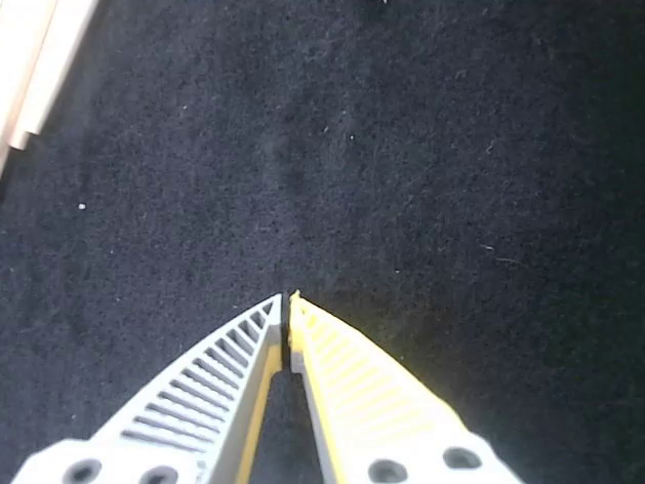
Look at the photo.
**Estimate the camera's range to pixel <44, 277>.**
About 0.150 m.

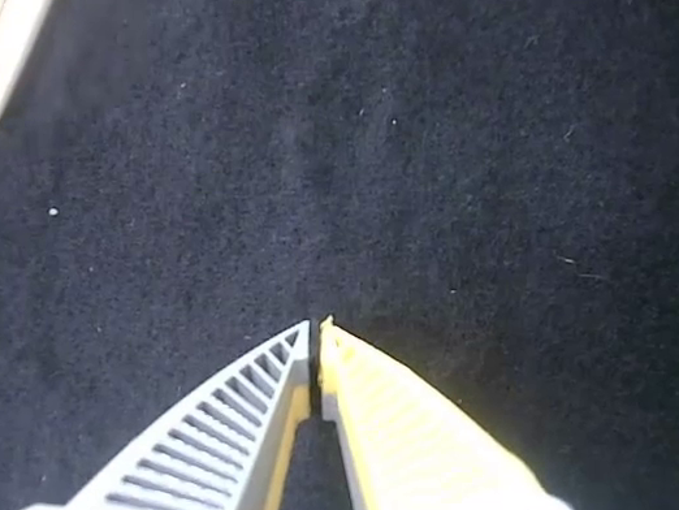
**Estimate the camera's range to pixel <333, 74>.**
About 0.144 m.

